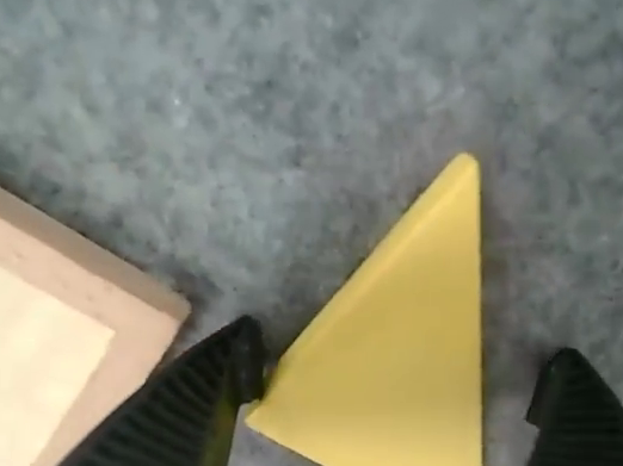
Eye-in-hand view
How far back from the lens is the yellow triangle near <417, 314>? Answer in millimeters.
103
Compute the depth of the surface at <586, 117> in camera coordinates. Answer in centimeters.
8.6
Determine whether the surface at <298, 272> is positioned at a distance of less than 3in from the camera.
No.
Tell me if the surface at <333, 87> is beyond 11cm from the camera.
No.
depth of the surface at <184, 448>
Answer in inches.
3.4
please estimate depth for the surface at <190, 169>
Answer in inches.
3.6
